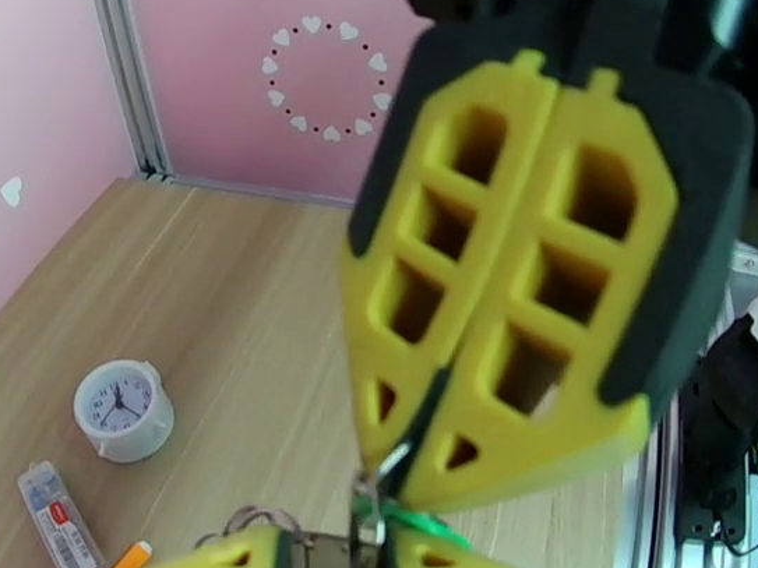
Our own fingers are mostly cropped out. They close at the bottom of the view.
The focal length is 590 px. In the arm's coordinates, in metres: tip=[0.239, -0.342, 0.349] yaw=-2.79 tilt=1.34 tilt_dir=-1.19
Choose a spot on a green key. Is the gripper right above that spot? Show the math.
Green key: at (422, 522)
Going straight down, the gripper lands at: (347, 546)
Error right in the picture ~ 0.012 m
Error up in the picture ~ 0.002 m
Picture right, in the arm's axes = (cos(yaw), sin(yaw)) = (cos(-2.79), sin(-2.79)) = (-0.939, -0.344)
Picture up, in the arm's axes = (-sin(yaw), cos(yaw)) = (0.344, -0.939)
Move = error right * picture right + error up * picture up = 0.012 * (-0.939, -0.344) + 0.002 * (0.344, -0.939) = (-0.011, -0.006) m
Goal = tip + move = (0.239, -0.342) + (-0.011, -0.006) = (0.228, -0.348) m
Distance to move = sqrt((-0.011)**2 + (-0.006)**2) = 0.013 m
Lined up (within 0.02 m)? 0.013 < 0.02, so yes
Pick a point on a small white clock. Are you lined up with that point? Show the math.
Small white clock: at (122, 412)
Going straight down, the gripper lands at: (347, 546)
Error right in the picture ~ -0.219 m
Error up in the picture ~ 0.241 m
Picture right, in the arm's axes = (cos(yaw), sin(yaw)) = (cos(-2.79), sin(-2.79)) = (-0.939, -0.344)
Picture up, in the arm's axes = (-sin(yaw), cos(yaw)) = (0.344, -0.939)
Move = error right * picture right + error up * picture up = -0.219 * (-0.939, -0.344) + 0.241 * (0.344, -0.939) = (0.289, -0.151) m
Goal = tip + move = (0.239, -0.342) + (0.289, -0.151) = (0.528, -0.493) m
Distance to move = sqrt(0.289**2 + (-0.151)**2) = 0.326 m
Lined up (within 0.02 m)? 0.326 >= 0.02, so no
